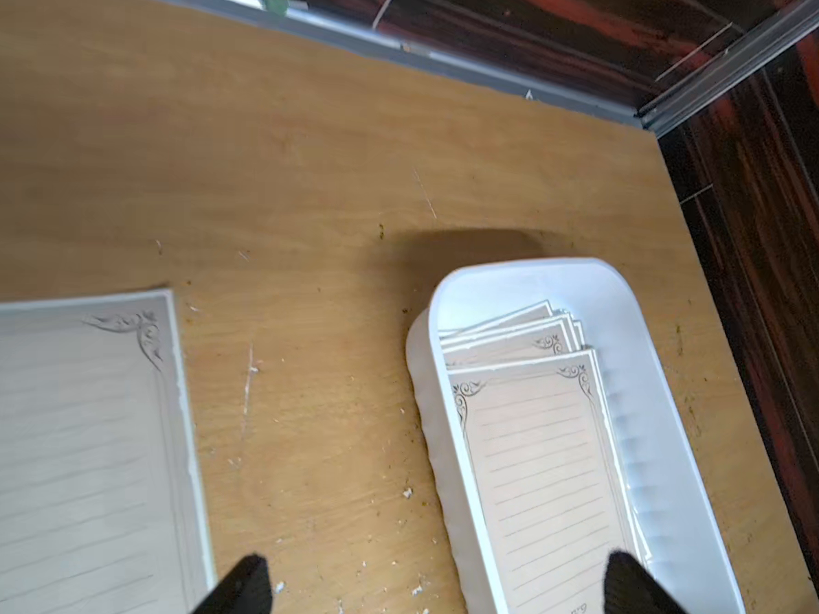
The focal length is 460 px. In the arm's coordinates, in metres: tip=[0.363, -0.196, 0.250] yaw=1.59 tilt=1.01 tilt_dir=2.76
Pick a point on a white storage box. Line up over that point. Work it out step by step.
White storage box: pixel (582, 286)
Spot straight below the gripper: (222, 549)
Gap right in the image ≈ 0.278 m
Gap up in the image ≈ 0.211 m
Image right, in the arm's axes = (cos(yaw), sin(yaw)) = (cos(1.59), sin(1.59)) = (-0.019, 1.000)
Image up, in the arm's axes = (-sin(yaw), cos(yaw)) = (-1.000, -0.019)
Move = gap right × image right + gap up × image up = 0.278 × (-0.019, 1.000) + 0.211 × (-1.000, -0.019) = (-0.216, 0.274) m
Goal = tip + move = (0.363, -0.196) + (-0.216, 0.274) = (0.147, 0.078) m
Distance to move = √((-0.216)² + 0.274²) = 0.349 m
Already lined up (within 0.02 m)? 0.349 ≥ 0.02, so no
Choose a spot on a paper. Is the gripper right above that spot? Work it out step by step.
Paper: pixel (532, 413)
Spot straight below the gripper: (222, 549)
Gap right in the image ≈ 0.246 m
Gap up in the image ≈ 0.102 m
Image right, in the arm's axes = (cos(yaw), sin(yaw)) = (cos(1.59), sin(1.59)) = (-0.019, 1.000)
Image up, in the arm's axes = (-sin(yaw), cos(yaw)) = (-1.000, -0.019)
Move = gap right × image right + gap up × image up = 0.246 × (-0.019, 1.000) + 0.102 × (-1.000, -0.019) = (-0.107, 0.244) m
Goal = tip + move = (0.363, -0.196) + (-0.107, 0.244) = (0.256, 0.048) m
Distance to move = √((-0.107)² + 0.244²) = 0.266 m
Lined up (within 0.02 m)? 0.266 ≥ 0.02, so no
